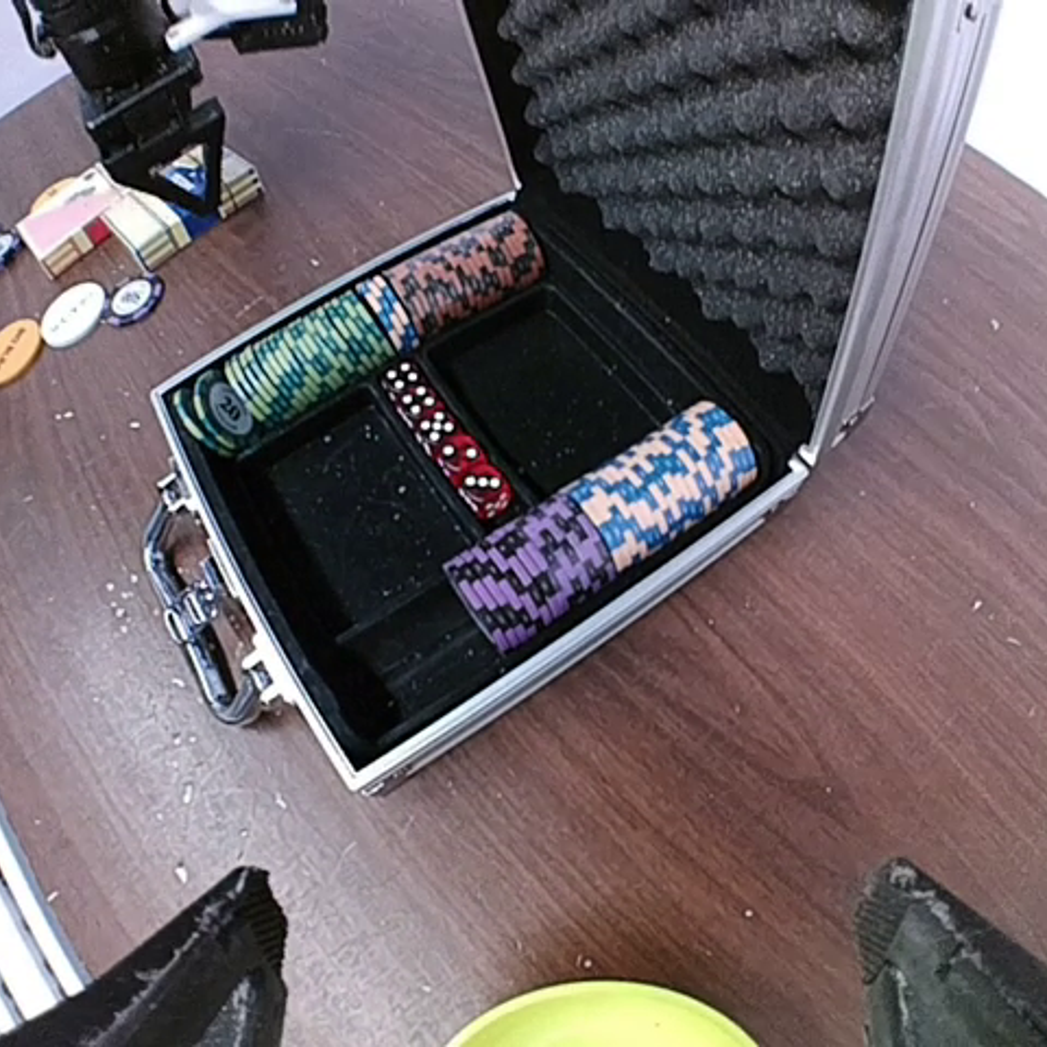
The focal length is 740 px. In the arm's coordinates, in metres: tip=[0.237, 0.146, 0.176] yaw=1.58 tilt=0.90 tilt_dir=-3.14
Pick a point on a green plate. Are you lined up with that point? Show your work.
Green plate: at (585, 1013)
Where the gripper would land if it went straight down: (571, 895)
Gap right in the image ≈ 0.004 m
Gap up in the image ≈ -0.042 m
Image right, in the arm's axes = (cos(yaw), sin(yaw)) = (cos(1.58), sin(1.58)) = (-0.009, 1.000)
Image up, in the arm's axes = (-sin(yaw), cos(yaw)) = (-1.000, -0.009)
Move = gap right · image right + gap up · image up = 0.004 · (-0.009, 1.000) + (-0.042) · (-1.000, -0.009) = (0.042, 0.004) m
Target = tip + move = (0.237, 0.146) + (0.042, 0.004) = (0.279, 0.150) m
Distance to move = √(0.042² + 0.004²) = 0.042 m
Lined up (within 0.02 m)? 0.042 ≥ 0.02, so no
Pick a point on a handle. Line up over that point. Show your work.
Handle: at (188, 605)
Where the gripper would land if it went straight down: (571, 895)
Gap right in the image ≈ -0.155 m
Gap up in the image ≈ 0.104 m
Image right, in the arm's axes = (cos(yaw), sin(yaw)) = (cos(1.58), sin(1.58)) = (-0.009, 1.000)
Image up, in the arm's axes = (-sin(yaw), cos(yaw)) = (-1.000, -0.009)
Move = gap right · image right + gap up · image up = -0.155 · (-0.009, 1.000) + 0.104 · (-1.000, -0.009) = (-0.103, -0.156) m
Target = tip + move = (0.237, 0.146) + (-0.103, -0.156) = (0.134, -0.010) m
Distance to move = √((-0.103)² + (-0.156)²) = 0.187 m
Lined up to begin with (within 0.02 m)? 0.187 ≥ 0.02, so no
